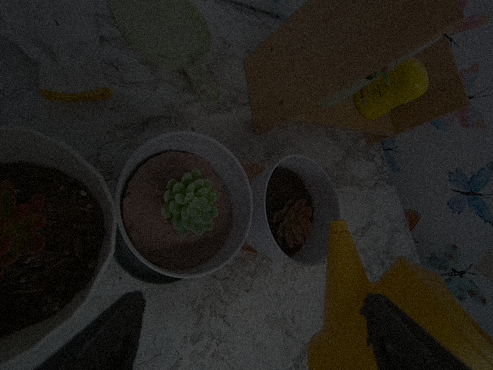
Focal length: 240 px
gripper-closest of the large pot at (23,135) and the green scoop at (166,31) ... The large pot
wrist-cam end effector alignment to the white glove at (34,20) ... Left: 25.9cm; up: 11.2cm
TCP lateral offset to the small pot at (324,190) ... Right: 10.4cm
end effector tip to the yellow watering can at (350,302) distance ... 13.9cm
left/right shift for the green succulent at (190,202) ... Left: 6.0cm
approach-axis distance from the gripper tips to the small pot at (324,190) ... 23.2cm
